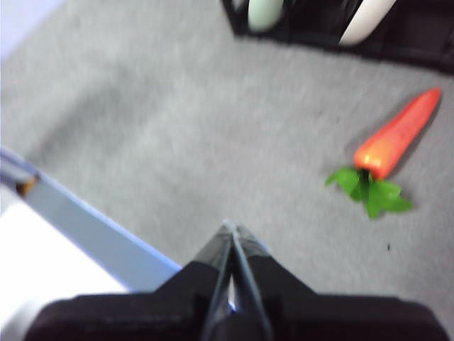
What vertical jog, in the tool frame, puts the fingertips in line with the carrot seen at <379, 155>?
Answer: down: 0.035 meters
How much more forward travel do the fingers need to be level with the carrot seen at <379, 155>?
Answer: 0.200 meters
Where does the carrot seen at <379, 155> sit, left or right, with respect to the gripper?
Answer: right
